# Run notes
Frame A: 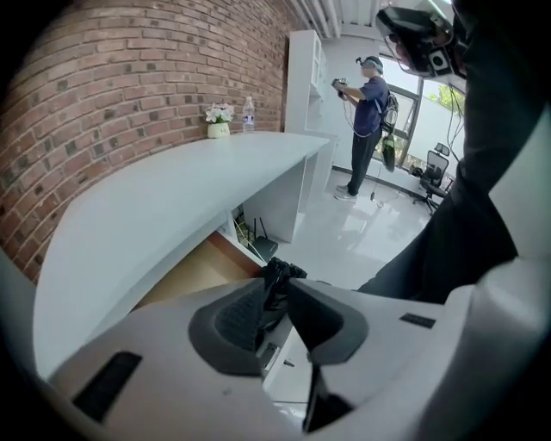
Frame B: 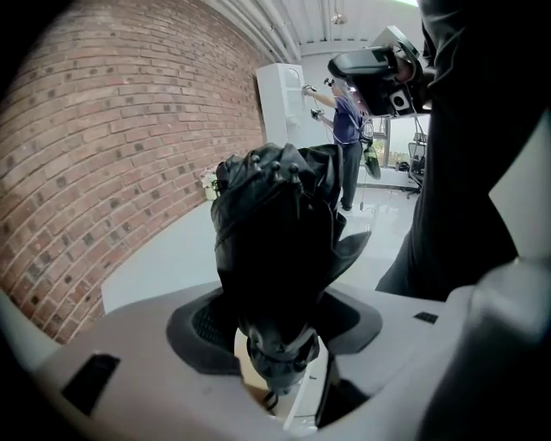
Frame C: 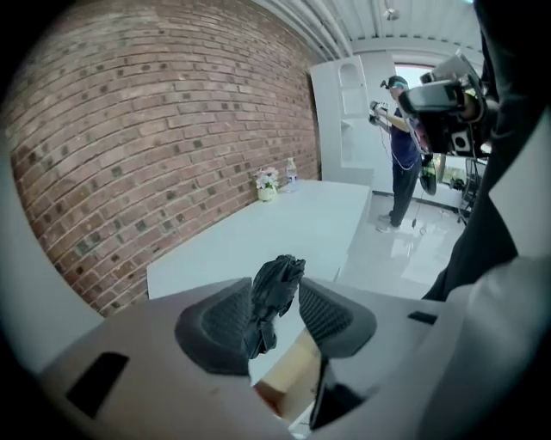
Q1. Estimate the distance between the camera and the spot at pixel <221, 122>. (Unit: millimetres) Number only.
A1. 545

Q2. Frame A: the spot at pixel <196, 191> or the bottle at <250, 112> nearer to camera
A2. spot at pixel <196, 191>

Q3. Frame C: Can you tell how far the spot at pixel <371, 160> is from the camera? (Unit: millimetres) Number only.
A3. 1897

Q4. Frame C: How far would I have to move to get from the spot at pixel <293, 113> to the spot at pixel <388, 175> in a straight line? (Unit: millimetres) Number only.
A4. 2113

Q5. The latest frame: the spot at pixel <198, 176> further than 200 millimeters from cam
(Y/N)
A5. Y

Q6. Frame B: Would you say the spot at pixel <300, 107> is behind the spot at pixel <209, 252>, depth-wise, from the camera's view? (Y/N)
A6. Y

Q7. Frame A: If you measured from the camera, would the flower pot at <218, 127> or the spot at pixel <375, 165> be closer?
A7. flower pot at <218, 127>

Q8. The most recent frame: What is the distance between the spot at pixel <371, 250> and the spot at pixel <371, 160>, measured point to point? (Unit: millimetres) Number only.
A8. 1701

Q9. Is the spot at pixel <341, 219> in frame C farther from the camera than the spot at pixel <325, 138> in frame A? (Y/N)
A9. N

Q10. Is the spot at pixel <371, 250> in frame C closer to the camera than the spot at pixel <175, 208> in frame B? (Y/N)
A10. N

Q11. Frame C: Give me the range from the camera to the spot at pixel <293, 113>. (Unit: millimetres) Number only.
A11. 961

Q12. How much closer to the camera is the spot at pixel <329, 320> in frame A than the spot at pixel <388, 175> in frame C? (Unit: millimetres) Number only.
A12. 1814

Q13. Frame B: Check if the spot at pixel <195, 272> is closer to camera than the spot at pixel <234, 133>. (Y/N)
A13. Y

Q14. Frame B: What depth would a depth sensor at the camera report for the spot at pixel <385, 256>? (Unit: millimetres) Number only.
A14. 1030

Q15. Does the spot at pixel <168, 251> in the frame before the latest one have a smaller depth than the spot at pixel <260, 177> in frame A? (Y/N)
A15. N

